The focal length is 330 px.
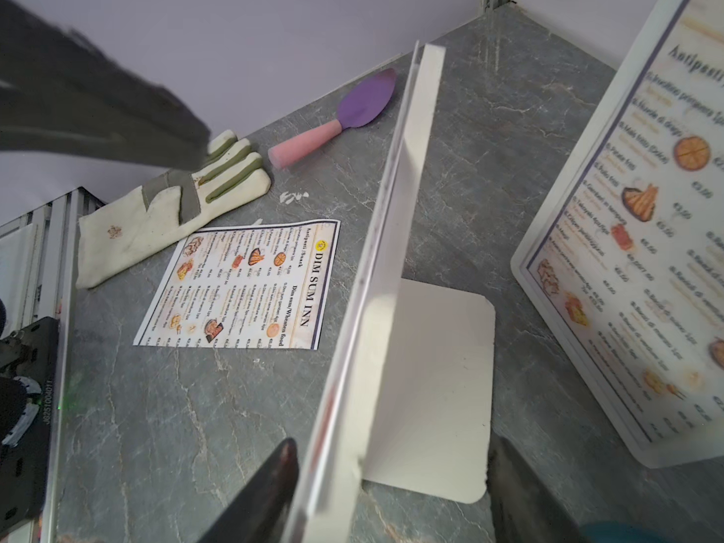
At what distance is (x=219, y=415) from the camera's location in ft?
1.013

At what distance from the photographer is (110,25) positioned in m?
0.416

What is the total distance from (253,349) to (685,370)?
32.6 centimetres

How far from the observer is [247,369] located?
0.323 meters

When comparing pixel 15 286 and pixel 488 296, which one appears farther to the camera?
pixel 15 286

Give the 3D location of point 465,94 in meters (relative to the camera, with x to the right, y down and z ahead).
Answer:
(0.139, -0.219, 0.428)

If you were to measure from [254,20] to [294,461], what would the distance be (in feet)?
1.721

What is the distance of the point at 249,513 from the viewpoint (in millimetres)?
68

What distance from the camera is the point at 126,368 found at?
14.23 inches

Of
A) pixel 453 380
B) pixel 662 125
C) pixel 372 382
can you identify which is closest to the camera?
pixel 372 382

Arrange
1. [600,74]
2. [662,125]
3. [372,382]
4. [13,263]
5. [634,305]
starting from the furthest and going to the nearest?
[13,263] > [600,74] > [634,305] > [662,125] > [372,382]

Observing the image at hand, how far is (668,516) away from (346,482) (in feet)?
0.846

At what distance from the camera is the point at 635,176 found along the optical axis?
6.69 inches

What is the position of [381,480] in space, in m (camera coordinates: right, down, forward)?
(0.015, 0.142, 0.242)

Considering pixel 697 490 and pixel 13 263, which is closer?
pixel 697 490

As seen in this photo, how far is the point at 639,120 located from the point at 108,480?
46.3cm

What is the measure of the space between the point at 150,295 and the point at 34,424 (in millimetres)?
143

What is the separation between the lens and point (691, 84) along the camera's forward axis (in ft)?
0.450

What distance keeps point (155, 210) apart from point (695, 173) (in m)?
0.530

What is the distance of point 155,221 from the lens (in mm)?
450

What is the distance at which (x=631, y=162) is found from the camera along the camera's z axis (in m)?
0.171

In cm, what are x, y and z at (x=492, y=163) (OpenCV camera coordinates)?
(14.8, -11.3, 36.1)

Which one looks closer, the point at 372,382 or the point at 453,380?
the point at 372,382
